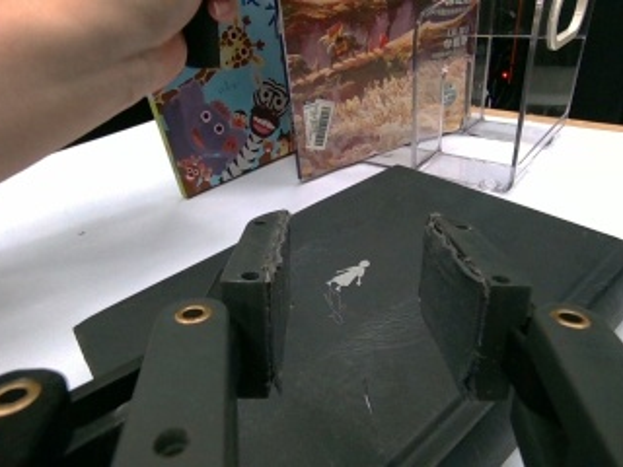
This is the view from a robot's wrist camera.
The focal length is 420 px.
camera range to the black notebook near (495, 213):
8.6 in
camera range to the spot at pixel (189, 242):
11.9 in
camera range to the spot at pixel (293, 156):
16.3 in
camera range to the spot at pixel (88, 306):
10.0 in
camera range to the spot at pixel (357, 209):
9.4 in
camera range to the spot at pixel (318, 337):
6.4 in
